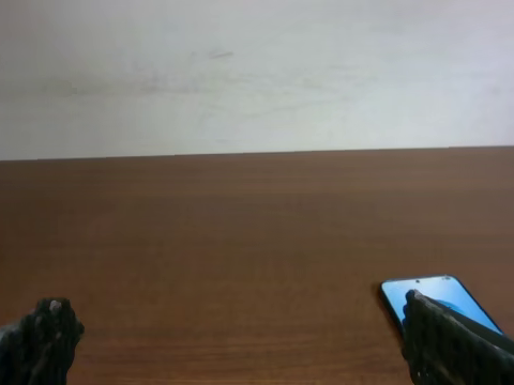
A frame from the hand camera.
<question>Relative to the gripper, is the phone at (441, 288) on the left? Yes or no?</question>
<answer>no</answer>
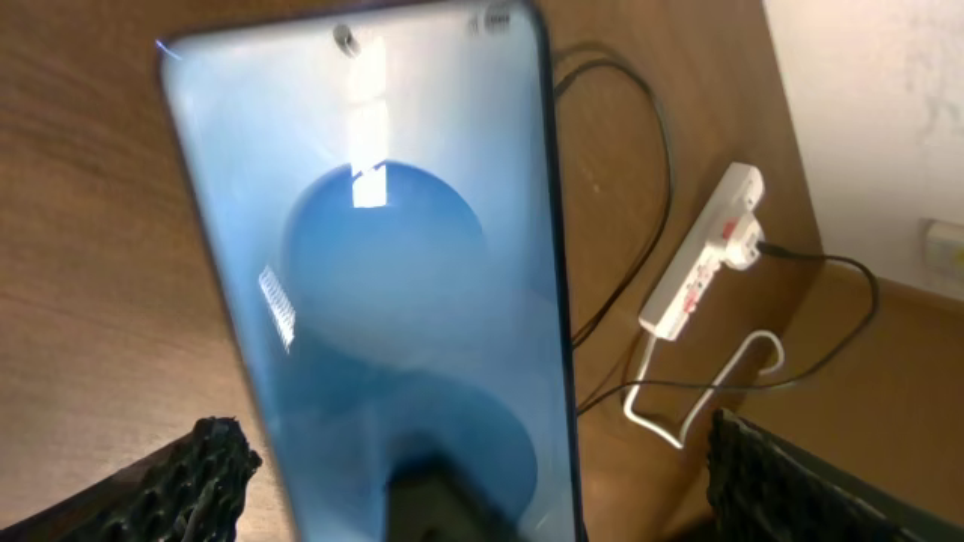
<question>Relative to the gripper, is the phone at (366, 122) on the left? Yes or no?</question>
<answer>yes</answer>
